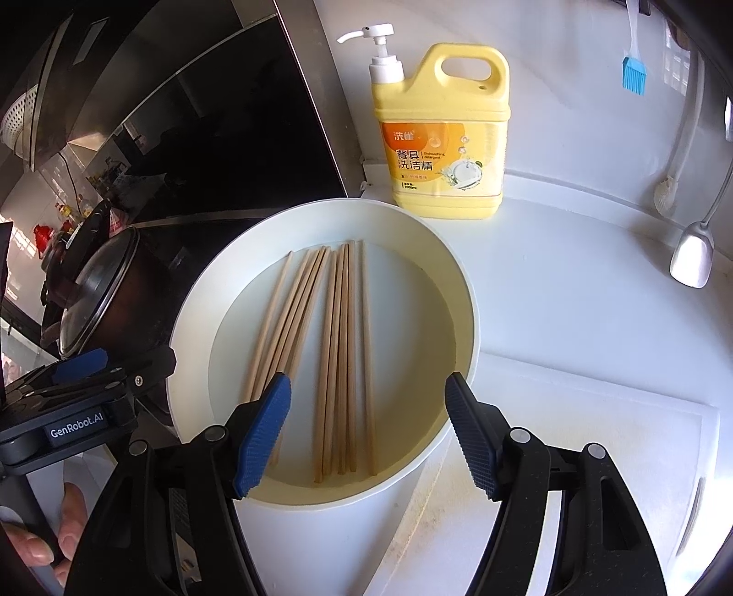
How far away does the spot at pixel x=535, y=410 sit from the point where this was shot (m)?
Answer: 0.200 metres
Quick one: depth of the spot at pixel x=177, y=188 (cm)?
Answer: 43.8 centimetres
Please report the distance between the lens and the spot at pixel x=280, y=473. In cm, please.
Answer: 20.7 centimetres
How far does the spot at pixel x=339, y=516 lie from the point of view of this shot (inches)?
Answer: 7.9 inches
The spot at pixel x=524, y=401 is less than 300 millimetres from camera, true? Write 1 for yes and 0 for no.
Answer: 1
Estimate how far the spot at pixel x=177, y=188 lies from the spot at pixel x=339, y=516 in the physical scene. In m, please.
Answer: 0.613 metres
